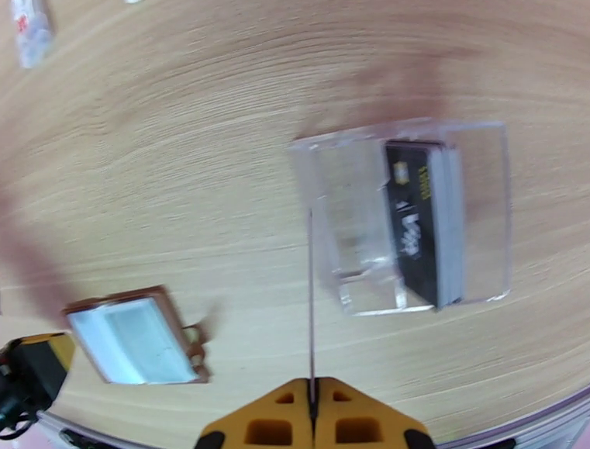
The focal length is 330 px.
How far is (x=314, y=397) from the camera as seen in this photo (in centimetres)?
7.5

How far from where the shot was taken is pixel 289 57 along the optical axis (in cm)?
19.0

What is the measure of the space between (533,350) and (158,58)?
426 mm

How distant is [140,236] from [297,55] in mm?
180

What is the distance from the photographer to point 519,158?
193 millimetres

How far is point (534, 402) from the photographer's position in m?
0.271

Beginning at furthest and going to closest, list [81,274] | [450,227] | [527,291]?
[81,274], [527,291], [450,227]

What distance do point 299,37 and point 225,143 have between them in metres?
0.086

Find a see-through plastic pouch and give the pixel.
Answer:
[484, 212]

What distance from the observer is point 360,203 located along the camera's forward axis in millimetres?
217

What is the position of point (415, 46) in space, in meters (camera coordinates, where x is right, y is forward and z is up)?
(0.077, 0.179, 0.118)

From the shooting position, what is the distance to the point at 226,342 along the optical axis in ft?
0.873

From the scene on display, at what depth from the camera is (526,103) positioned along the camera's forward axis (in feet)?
0.586

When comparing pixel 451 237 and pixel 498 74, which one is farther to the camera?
pixel 498 74

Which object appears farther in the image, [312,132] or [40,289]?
[40,289]

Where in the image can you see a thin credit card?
[309, 298]

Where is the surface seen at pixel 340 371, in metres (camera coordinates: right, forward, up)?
(0.040, 0.266, -0.130)

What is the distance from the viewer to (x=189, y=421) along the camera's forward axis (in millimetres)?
316

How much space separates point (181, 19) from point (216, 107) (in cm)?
7.6
